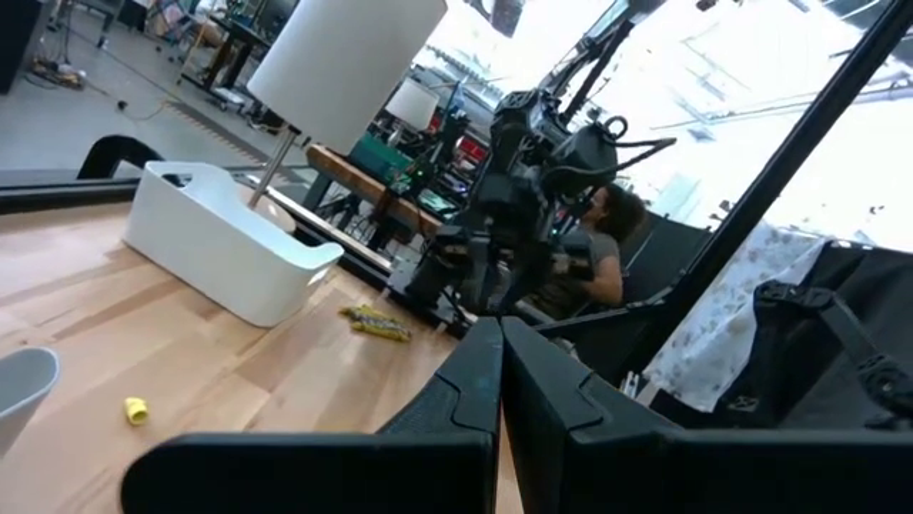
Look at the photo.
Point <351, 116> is 8 inches above the table.
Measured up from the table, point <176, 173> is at 3 inches.
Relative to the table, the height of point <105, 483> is 0 inches.
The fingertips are 9 inches off the table.
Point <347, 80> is 10 inches above the table.
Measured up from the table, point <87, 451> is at 0 inches.
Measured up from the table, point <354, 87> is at 10 inches.
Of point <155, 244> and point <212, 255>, point <155, 244> is lower.
